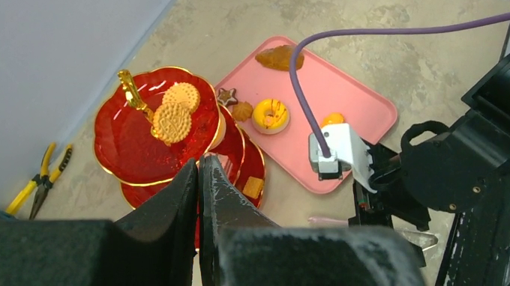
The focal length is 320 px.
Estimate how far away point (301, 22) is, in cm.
71.7
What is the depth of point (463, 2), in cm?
64.7
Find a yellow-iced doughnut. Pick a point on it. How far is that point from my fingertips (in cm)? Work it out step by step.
Where the fingertips would meet: at (203, 163), depth ≈ 14.8 cm
Yellow-iced doughnut: at (271, 115), depth ≈ 59.8 cm
Forward = object depth - fingertip depth = 59.8 - 14.8 = 45.0 cm
Right of the fingertips ≈ 10.4 cm
Down from the fingertips ≈ -1.3 cm
Distance = √(forward² + right² + down²) = √(45.0² + 10.4² + (-1.3)²) = 46.2 cm
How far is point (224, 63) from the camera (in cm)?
71.2
